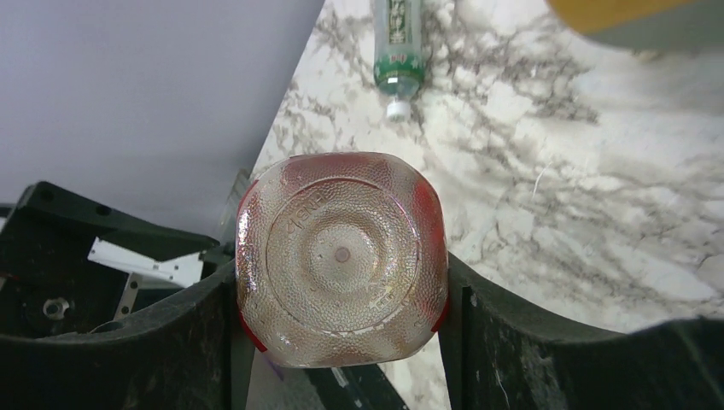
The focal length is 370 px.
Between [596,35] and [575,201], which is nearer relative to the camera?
[596,35]

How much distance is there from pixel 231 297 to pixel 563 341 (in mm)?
83

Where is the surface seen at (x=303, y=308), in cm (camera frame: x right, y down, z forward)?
(-1.8, 2.9, 10.8)

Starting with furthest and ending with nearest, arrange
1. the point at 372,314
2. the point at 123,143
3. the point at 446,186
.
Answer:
the point at 123,143 → the point at 446,186 → the point at 372,314

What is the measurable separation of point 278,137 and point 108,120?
0.295 m

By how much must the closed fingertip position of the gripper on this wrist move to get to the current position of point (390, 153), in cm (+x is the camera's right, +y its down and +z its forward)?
(4.3, -9.5, 37.3)

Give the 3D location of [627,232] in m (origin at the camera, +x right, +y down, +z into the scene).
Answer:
(0.226, 0.022, 0.314)

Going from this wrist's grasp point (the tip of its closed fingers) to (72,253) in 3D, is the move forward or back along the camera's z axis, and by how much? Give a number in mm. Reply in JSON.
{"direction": "forward", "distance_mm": 106}

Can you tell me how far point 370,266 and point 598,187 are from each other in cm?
31.0

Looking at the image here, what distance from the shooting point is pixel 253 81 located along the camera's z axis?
2.437 feet

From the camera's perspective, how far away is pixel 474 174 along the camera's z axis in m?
0.425

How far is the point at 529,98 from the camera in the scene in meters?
0.390

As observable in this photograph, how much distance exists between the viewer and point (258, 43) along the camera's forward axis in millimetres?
709

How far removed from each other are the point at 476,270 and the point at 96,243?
352mm

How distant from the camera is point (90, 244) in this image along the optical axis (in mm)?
264

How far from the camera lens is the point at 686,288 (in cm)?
28.4

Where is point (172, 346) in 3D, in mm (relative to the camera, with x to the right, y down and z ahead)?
(-37, 27, 71)

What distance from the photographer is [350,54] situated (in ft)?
2.011

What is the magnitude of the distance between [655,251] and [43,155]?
0.851m

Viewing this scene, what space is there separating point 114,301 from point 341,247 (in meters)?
0.247

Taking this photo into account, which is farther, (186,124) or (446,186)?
(186,124)

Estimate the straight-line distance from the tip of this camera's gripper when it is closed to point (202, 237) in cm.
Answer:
16.5

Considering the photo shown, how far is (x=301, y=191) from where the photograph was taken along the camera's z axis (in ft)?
0.363

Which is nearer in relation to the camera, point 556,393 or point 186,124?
point 556,393

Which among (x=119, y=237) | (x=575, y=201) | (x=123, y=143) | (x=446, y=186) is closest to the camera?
(x=119, y=237)

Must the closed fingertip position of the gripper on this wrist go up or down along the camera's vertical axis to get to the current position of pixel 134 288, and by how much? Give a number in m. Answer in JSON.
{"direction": "down", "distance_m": 0.044}

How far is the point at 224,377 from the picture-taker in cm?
9.7
